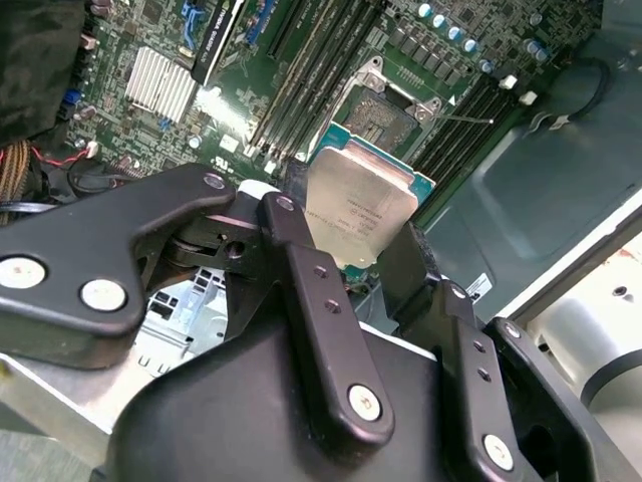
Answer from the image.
1. Next, the distance between the spot at (474, 187) and the spot at (217, 302).
a) 22.9 cm
b) 32.6 cm
c) 16.1 cm
a)
2. Tell me the distance between the spot at (362, 248) and the spot at (18, 373).
a) 11.6 cm
b) 23.6 cm
a)
3. Between the spot at (263, 90) and the spot at (502, 452), how far is it?
a) 29.2 cm
b) 20.4 cm
a)
4. Checking: how far is the spot at (502, 452) from my camera right now?
a) 6.7 cm
b) 14.7 cm
c) 32.1 cm
a)
5. For this image, is the camera closer to the spot at (474, 187) or not, when compared with the spot at (18, 373)?
a) Yes
b) No
b)
6. What depth does the camera see the spot at (609, 286) at?
a) 19.0 cm
b) 38.1 cm
b)
7. What's the camera's distance to the spot at (217, 302)?
a) 20.7 cm
b) 48.5 cm
c) 31.6 cm
d) 74.2 cm
c)
